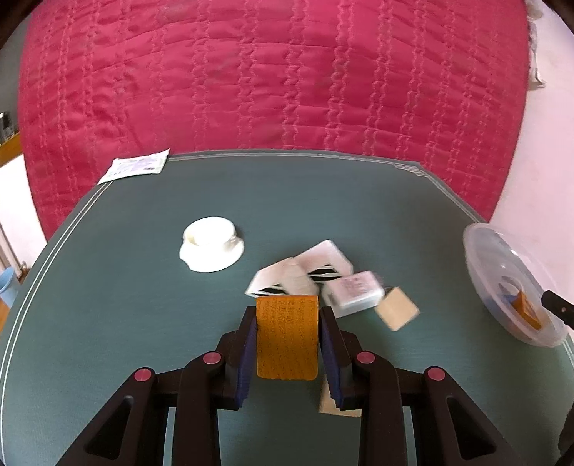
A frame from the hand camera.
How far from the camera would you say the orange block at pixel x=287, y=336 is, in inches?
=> 4.0 in
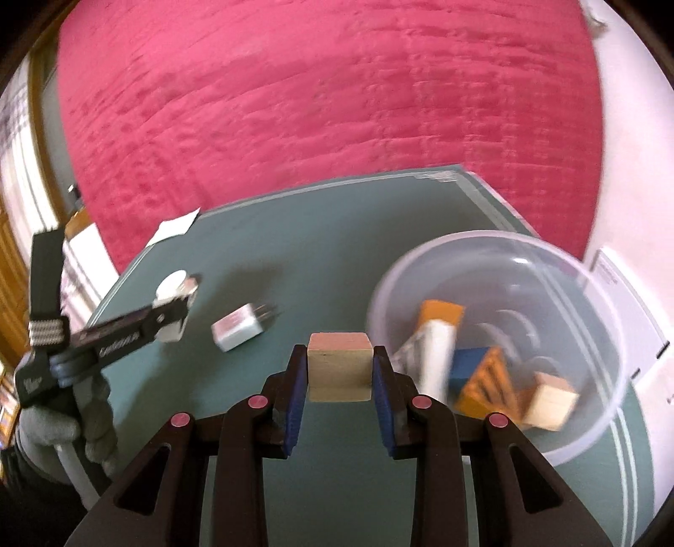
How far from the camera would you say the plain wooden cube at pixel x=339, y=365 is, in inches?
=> 4.3 in
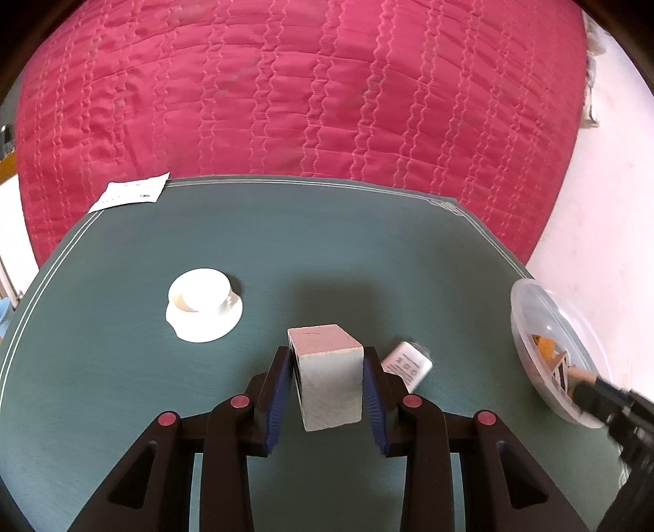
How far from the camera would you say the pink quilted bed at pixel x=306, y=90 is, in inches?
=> 13.6 in
